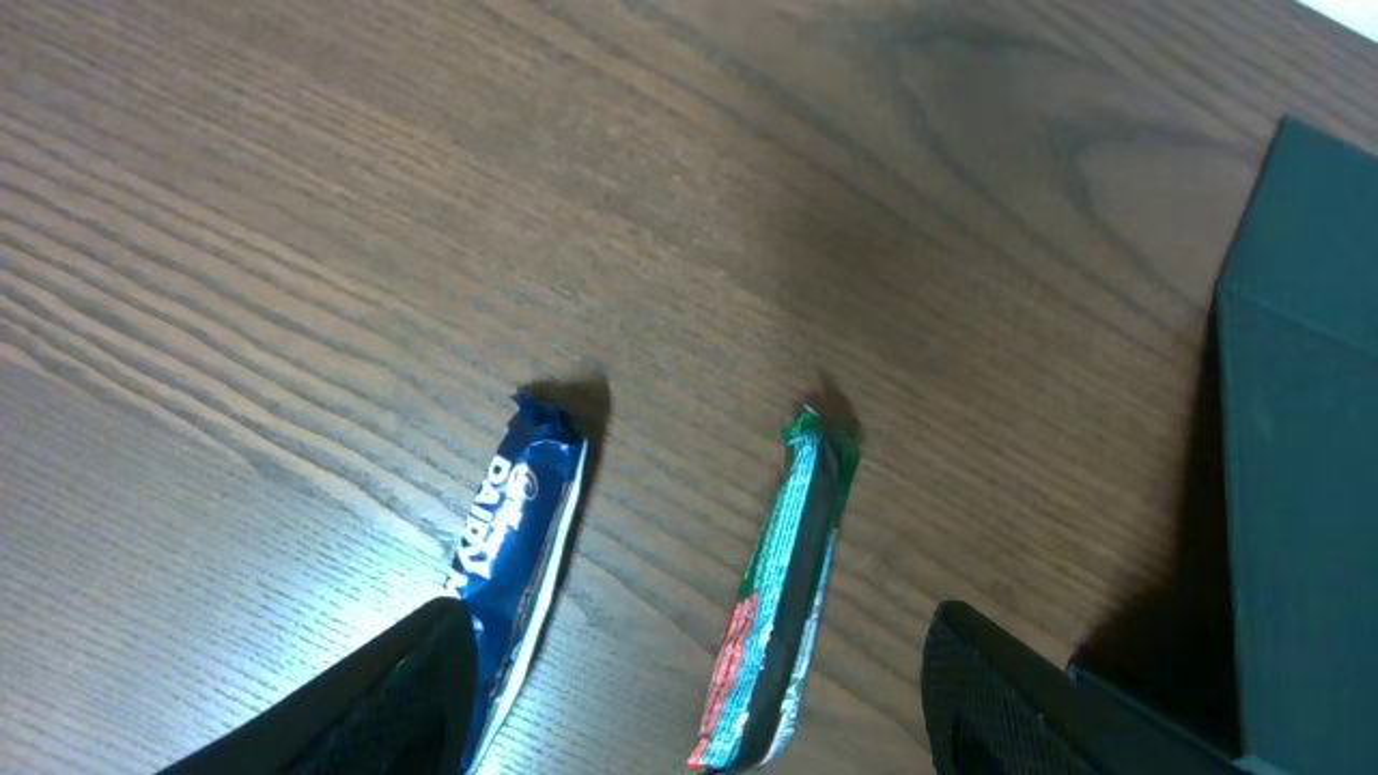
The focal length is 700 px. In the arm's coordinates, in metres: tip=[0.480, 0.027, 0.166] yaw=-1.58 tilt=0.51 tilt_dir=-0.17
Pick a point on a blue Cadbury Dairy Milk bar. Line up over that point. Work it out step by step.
Blue Cadbury Dairy Milk bar: pixel (509, 552)
Where the gripper would land: (651, 496)
Error right in the picture ≈ -0.049 m
Error up in the picture ≈ -0.016 m
Picture right, in the arm's axes = (cos(yaw), sin(yaw)) = (cos(-1.58), sin(-1.58)) = (-0.009, -1.000)
Picture up, in the arm's axes = (-sin(yaw), cos(yaw)) = (1.000, -0.009)
Move = error right × picture right + error up × picture up = -0.049 × (-0.009, -1.000) + (-0.016) × (1.000, -0.009) = (-0.016, 0.049) m
Goal = tip + move = (0.480, 0.027) + (-0.016, 0.049) = (0.464, 0.076) m
Length of the move = √((-0.016)² + 0.049²) = 0.052 m
Lined up before moving (within 0.02 m)? 0.052 ≥ 0.02, so no
